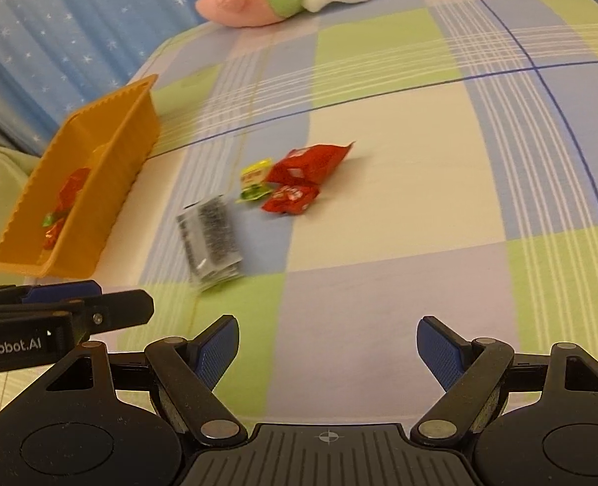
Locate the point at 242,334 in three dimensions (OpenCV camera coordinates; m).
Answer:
(-0.039, 0.061, 0.243)

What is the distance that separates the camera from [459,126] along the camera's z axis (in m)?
0.262

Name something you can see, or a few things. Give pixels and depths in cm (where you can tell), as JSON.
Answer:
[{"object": "tray", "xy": [126, 122], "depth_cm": 35.8}, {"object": "clear packet", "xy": [210, 234]}]

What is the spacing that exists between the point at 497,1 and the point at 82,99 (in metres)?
1.168

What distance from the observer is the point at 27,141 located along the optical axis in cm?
106.8

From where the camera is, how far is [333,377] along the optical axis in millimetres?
203

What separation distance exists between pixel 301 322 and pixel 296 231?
0.237 feet

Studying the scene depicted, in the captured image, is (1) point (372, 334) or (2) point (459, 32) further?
(2) point (459, 32)

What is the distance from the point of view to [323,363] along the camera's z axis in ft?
0.691

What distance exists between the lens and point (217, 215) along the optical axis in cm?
28.8

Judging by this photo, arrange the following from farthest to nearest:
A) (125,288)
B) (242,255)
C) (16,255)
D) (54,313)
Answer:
(16,255) → (125,288) → (242,255) → (54,313)

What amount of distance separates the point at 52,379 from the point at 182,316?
0.209 metres

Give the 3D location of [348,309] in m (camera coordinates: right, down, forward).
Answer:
(0.030, 0.040, 0.223)

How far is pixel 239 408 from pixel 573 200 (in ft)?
0.829

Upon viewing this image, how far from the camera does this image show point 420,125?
0.279 meters

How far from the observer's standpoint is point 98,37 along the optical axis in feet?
2.505

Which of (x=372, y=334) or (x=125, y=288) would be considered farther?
(x=125, y=288)

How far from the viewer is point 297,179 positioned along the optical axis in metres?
0.277
